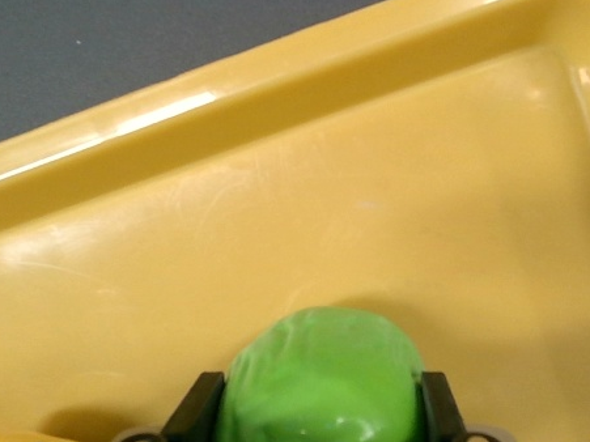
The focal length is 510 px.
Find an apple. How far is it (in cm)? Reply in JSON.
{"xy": [314, 425], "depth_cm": 11.4}
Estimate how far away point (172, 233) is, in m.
0.196
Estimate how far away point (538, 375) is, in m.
0.193
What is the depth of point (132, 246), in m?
0.197
